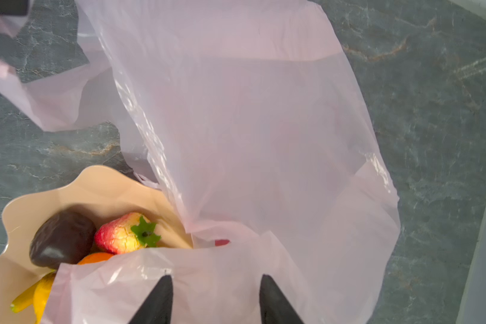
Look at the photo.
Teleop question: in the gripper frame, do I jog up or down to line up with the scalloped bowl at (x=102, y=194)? Shift down.
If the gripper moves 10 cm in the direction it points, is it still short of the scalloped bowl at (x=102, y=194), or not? Yes.
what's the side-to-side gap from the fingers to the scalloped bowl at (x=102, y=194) Maybe 13.7 cm left.
